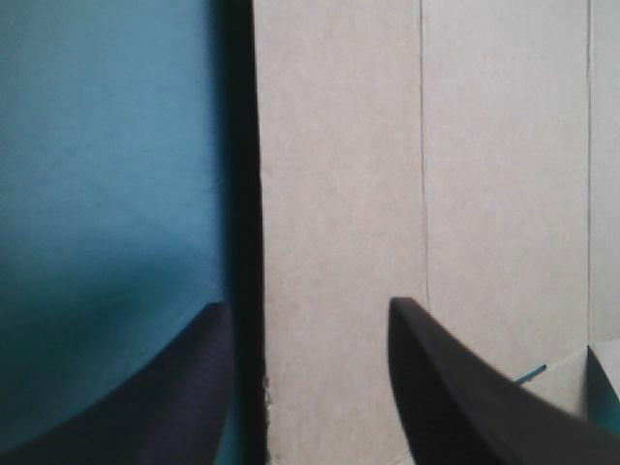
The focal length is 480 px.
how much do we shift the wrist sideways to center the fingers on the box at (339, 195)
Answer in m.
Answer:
0.011 m right.
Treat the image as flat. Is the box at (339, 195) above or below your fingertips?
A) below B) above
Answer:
B
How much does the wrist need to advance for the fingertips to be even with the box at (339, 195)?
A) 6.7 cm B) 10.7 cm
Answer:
A
